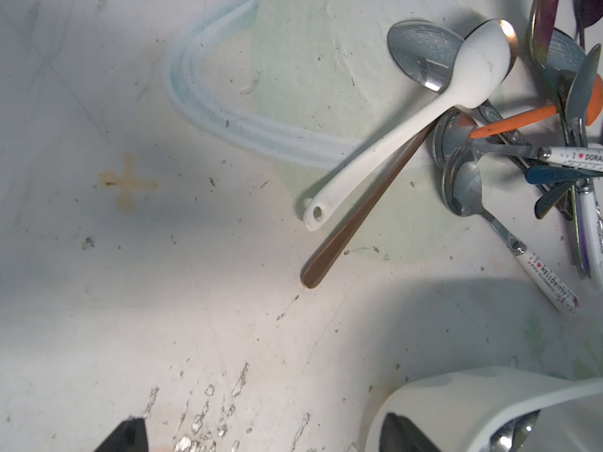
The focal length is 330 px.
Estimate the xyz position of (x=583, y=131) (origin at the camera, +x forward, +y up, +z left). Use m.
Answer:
(0.267, 0.064, -0.204)

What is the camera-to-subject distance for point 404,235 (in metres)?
0.21

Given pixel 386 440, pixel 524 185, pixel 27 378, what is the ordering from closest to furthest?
pixel 386 440, pixel 27 378, pixel 524 185

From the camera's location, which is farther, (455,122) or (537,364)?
(537,364)

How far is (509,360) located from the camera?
10.20 inches

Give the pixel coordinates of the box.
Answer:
[468,394]

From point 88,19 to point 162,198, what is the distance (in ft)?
0.26

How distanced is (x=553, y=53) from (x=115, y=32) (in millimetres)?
289

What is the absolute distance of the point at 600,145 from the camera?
12.34 inches

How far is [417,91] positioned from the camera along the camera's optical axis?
22.2 centimetres

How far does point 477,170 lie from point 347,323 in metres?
0.14

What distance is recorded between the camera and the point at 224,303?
0.534 feet

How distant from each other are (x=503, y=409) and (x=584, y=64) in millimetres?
230

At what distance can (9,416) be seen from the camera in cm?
12.2

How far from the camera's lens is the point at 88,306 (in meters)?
0.14

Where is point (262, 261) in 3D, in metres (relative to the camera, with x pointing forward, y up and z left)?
(0.172, -0.018, 0.021)

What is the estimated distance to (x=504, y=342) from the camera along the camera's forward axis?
257mm

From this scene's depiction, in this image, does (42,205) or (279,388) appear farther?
(279,388)
